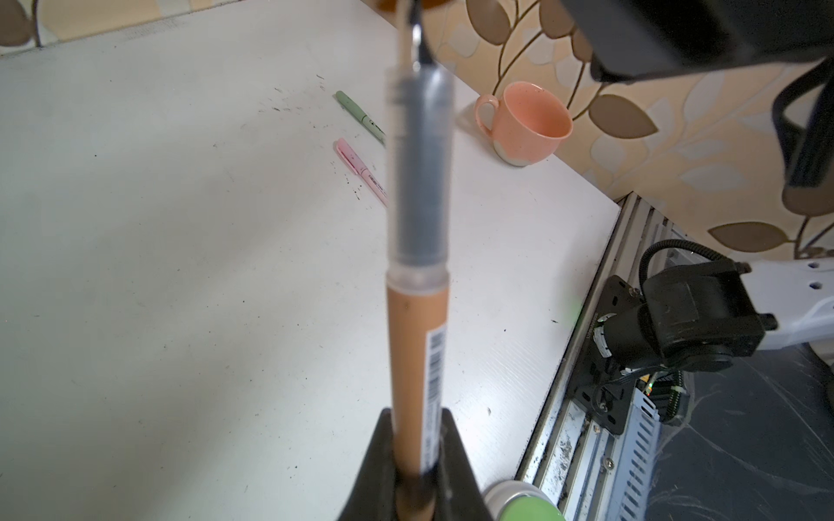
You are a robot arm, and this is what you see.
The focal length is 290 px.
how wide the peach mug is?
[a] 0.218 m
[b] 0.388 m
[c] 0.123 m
c
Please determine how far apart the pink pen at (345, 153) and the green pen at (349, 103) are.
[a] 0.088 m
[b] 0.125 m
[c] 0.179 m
a
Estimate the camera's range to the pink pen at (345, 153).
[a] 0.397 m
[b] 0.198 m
a
